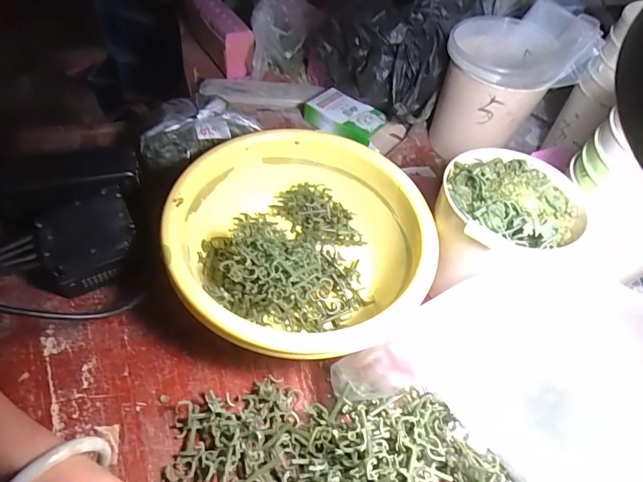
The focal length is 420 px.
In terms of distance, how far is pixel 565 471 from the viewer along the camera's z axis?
0.317 m

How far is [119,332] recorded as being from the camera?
14.29 inches

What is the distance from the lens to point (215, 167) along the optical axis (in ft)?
1.293

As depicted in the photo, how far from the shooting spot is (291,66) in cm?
63.6

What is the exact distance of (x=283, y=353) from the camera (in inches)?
11.56

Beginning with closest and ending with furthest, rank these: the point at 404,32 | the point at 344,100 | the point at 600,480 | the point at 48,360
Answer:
1. the point at 600,480
2. the point at 48,360
3. the point at 404,32
4. the point at 344,100

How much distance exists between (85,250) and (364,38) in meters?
0.393

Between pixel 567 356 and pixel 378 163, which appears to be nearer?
pixel 567 356

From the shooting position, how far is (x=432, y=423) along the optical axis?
12.69 inches

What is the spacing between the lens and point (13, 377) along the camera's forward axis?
32.9 cm

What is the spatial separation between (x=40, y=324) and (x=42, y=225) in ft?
0.289

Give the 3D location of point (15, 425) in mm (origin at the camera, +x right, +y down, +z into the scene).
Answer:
(-195, 118, 255)

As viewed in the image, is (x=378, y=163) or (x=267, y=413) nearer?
(x=267, y=413)

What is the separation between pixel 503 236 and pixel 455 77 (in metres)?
0.248

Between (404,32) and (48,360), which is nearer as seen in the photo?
(48,360)

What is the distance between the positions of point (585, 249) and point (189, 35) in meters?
0.679

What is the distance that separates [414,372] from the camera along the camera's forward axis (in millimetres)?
347

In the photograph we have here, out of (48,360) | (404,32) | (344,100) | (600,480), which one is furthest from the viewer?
(344,100)

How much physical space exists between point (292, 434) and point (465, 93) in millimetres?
401

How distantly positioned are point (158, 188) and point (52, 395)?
0.210m

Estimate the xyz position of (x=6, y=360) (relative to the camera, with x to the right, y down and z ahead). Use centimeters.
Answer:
(-26.5, 10.0, 33.5)

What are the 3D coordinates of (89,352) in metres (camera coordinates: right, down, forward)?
(-0.200, 0.096, 0.349)

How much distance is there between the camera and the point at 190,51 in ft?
2.397
